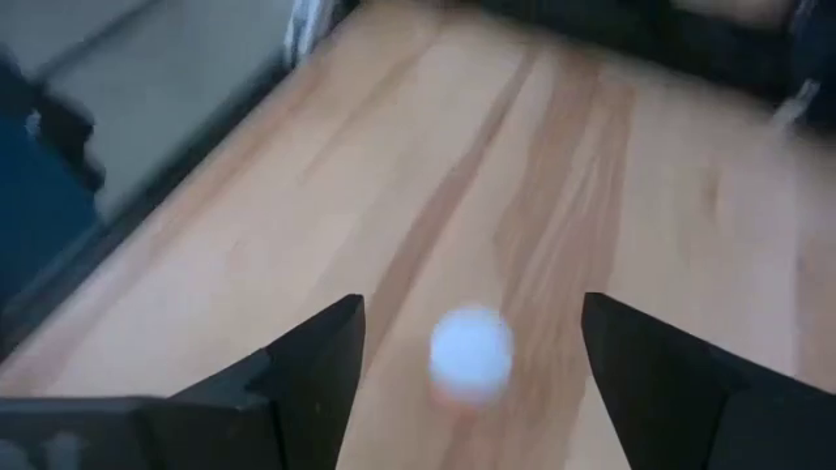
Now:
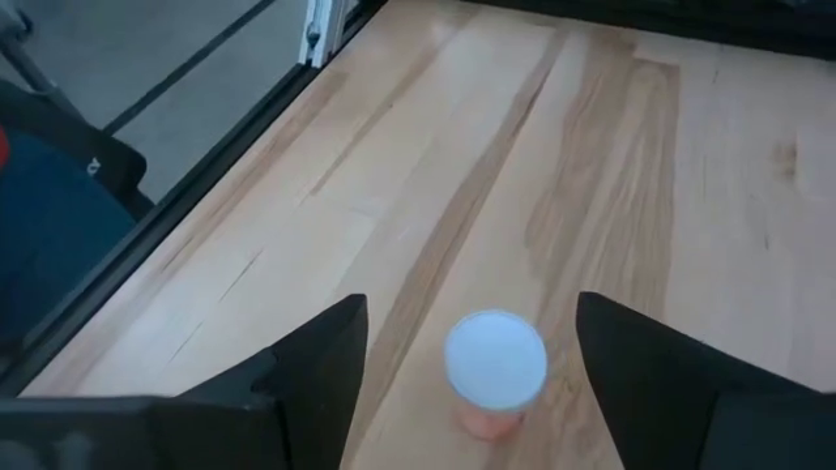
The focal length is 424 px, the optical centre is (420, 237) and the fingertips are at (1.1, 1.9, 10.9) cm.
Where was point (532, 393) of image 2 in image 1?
[502, 386]
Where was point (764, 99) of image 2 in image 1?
[698, 135]
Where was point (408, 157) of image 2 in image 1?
[388, 157]
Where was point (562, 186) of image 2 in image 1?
[527, 195]
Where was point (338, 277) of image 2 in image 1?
[320, 270]
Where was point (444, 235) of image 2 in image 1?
[420, 235]
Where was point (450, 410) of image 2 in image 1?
[425, 398]
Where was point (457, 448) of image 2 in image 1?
[433, 436]
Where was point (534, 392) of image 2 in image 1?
[504, 385]
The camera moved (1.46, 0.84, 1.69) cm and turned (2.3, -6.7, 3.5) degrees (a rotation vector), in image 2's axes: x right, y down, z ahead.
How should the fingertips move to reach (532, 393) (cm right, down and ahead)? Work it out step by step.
Same point in image 1: (502, 386)
Lens distortion: small
Corrected for the turn = (502, 386) rotated by (-2.3, 6.7, -3.5) degrees = (567, 403)
Shift in x = 567 - 532 = 35 px
Pixels from centre = 567 - 420 = 147 px
Depth = (focal length · move right - pixels from centre · move ahead) / shift = (424 · 1.46 - 147 · 1.69) / 35 = (619.04 - 248.43) / 35 = 370.61 / 35 = 10.6 cm
Right of the camera = (x - centre x) · depth / focal length = (532 - 420) · 10.6 / 424 = 2.8 cm
Down from the camera = (y - centre y) · depth / focal length = (393 - 237) · 10.6 / 424 = 3.9 cm
Offset = (right, down, depth) - fingertips = (2.8, 3.9, 10.6) - (1.1, 1.9, 10.9) = (1.7, 2.0, -0.3) cm
Between the fingers? no
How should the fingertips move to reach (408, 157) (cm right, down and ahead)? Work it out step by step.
Same point in image 1: (388, 157)
Lens distortion: small
Corrected for the turn = (388, 157) rotated by (-2.3, 6.7, -3.5) degrees = (433, 175)
Shift in x = 433 - 408 = 25 px
Pixels from centre = 433 - 420 = 13 px
Depth = (focal length · move right - pixels from centre · move ahead) / shift = (424 · 1.46 - 13 · 1.69) / 25 = (619.04 - 21.97) / 25 = 597.07 / 25 = 23.9 cm
Right of the camera = (x - centre x) · depth / focal length = (408 - 420) · 23.9 / 424 = -0.7 cm
Down from the camera = (y - centre y) · depth / focal length = (157 - 237) · 23.9 / 424 = -4.5 cm
Offset = (right, down, depth) - fingertips = (-0.7, -4.5, 23.9) - (1.1, 1.9, 10.9) = (-1.8, -6.4, 13.0) cm
Between the fingers? no
